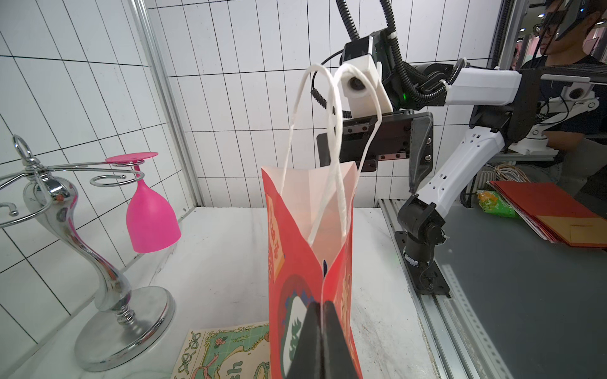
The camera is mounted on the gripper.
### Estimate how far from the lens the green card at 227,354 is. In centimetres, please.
35.9

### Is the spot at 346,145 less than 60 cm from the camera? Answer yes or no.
yes

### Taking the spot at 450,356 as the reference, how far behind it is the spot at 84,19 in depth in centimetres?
13.9

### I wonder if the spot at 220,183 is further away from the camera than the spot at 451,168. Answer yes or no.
yes

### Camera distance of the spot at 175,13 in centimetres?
60.7

